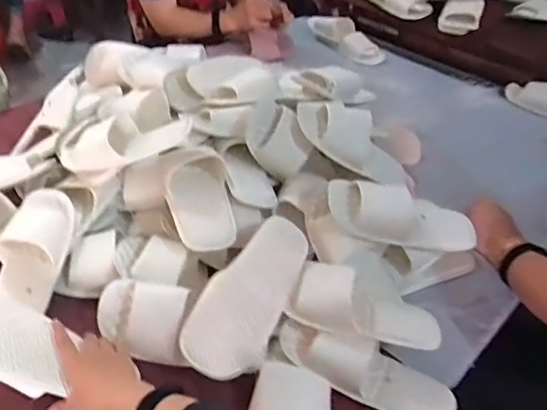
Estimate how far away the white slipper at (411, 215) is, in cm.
76.4
